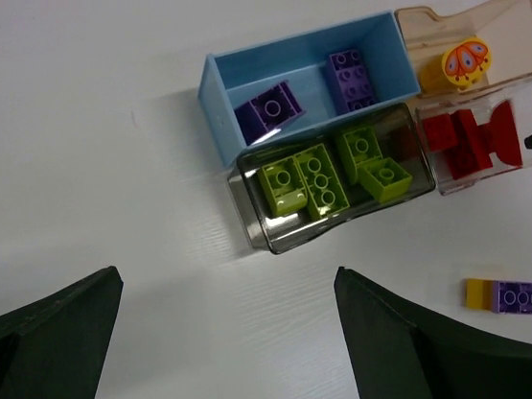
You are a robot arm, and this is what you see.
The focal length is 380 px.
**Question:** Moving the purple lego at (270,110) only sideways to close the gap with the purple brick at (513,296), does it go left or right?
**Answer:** right

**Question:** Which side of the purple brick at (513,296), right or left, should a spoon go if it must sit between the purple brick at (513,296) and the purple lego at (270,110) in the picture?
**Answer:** left

